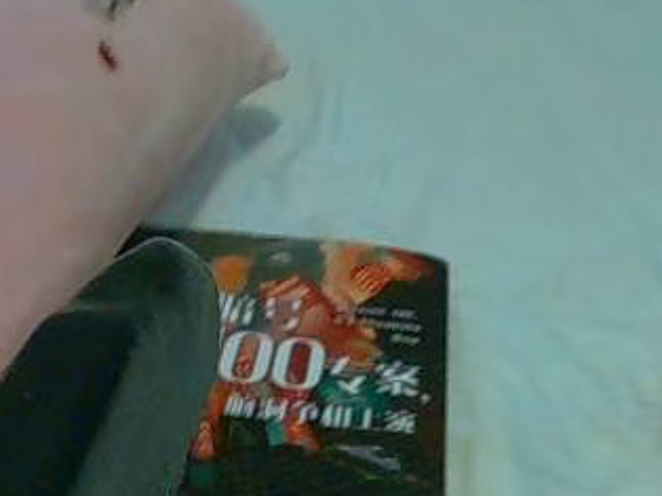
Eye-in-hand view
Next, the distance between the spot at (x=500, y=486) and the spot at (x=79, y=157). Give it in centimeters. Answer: 18.3 centimeters.
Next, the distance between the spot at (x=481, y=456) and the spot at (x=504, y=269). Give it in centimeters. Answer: 11.8 centimeters.
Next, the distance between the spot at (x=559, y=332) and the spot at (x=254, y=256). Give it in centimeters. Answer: 13.8 centimeters.
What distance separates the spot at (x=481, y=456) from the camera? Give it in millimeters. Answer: 314 millimeters.
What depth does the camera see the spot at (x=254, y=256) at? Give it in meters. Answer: 0.364 meters.
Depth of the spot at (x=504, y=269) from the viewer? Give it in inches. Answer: 16.0 inches.
